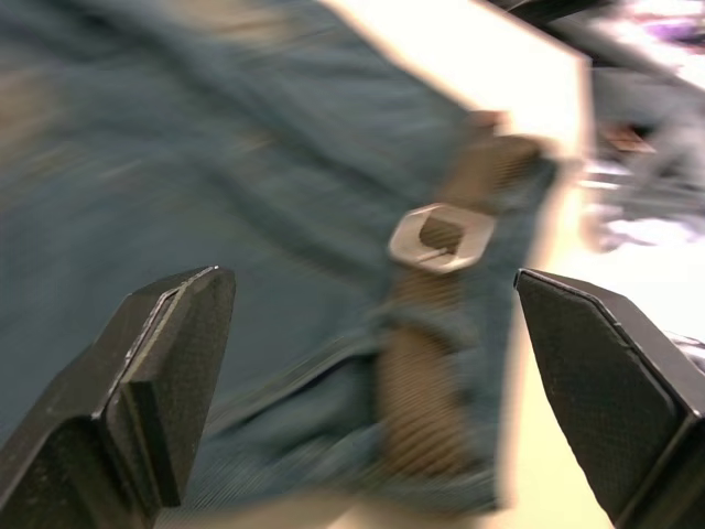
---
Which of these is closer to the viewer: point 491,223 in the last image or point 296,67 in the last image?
Should be point 491,223 in the last image.
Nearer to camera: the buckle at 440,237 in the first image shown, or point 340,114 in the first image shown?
Looks like the buckle at 440,237 in the first image shown.
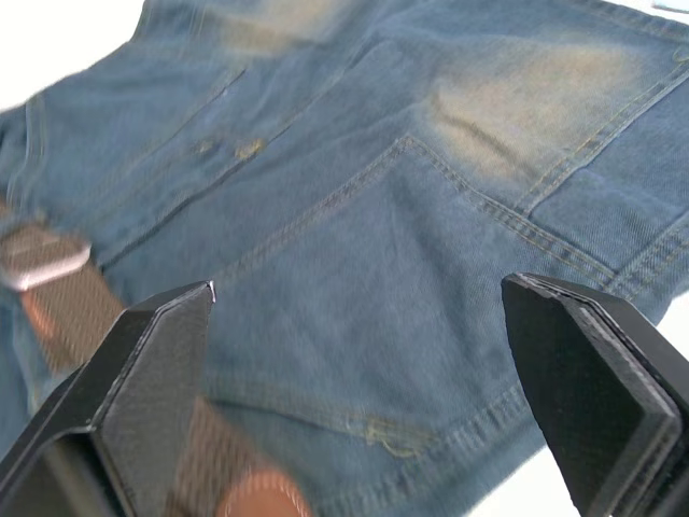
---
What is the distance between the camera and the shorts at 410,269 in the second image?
Roughly 8.7 inches.
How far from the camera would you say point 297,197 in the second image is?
It's about 10.2 inches away.
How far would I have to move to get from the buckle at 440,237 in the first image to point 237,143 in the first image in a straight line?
Best guess: 5.4 inches.
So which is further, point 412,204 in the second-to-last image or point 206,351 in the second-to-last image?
My answer is point 412,204 in the second-to-last image.
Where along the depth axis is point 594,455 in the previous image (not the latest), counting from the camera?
That's 2.9 inches.
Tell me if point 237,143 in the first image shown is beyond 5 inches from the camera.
Yes
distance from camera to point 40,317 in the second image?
Its depth is about 8.5 inches.
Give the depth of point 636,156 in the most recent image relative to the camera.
The camera is 9.2 inches from point 636,156 in the most recent image.
